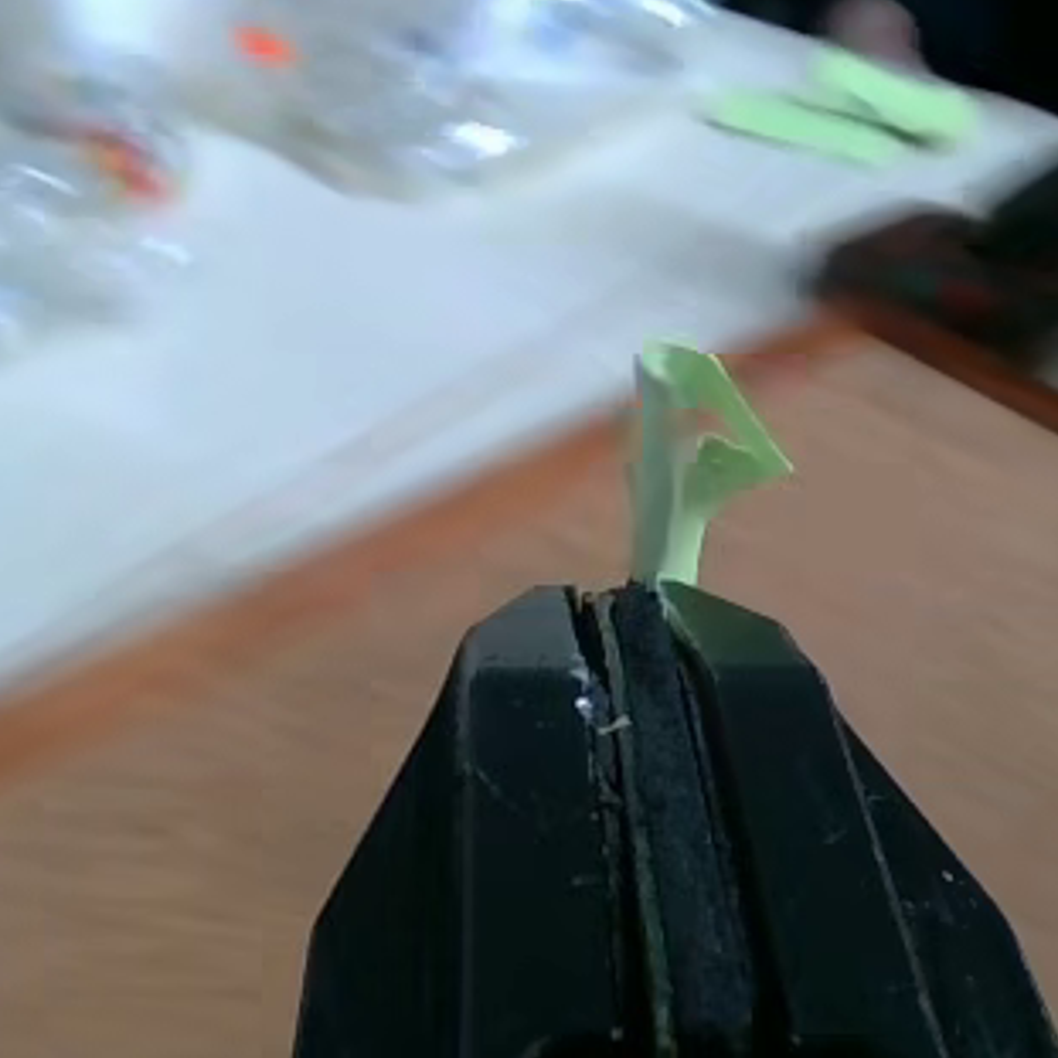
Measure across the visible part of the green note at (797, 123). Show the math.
Physical size ≈ 8.8 cm
Edges: (711, 102), (906, 150)
Size in pixels = sqrt((906 - 711)^2 + (150 - 102)^2) = 201 px
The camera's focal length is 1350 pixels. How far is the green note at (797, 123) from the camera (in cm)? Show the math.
Depth = focal length * physical size / size in pixels = 1350 * 8.8 / 201 = 59.1 cm
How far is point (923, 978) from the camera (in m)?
0.061
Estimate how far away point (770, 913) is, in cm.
6.2
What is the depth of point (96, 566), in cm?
32.0
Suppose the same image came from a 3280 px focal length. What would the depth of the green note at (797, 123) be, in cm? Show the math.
Depth = focal length * physical size / size in pixels = 3280 * 8.8 / 201 = 143.6 cm
